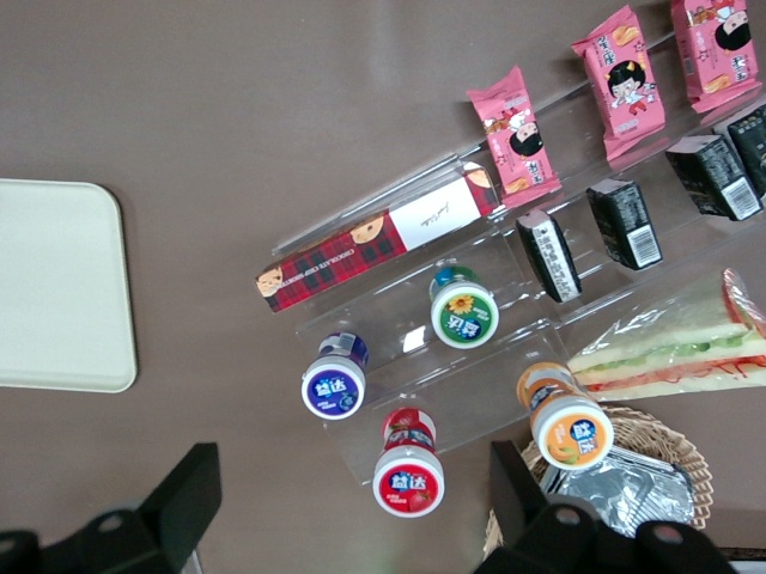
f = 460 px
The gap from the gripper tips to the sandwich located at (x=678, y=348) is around 11 inches.
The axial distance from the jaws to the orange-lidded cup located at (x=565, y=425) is 7 inches.
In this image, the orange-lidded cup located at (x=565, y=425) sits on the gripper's right.
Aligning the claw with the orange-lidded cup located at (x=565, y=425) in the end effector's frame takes 5 inches right and 3 inches down.
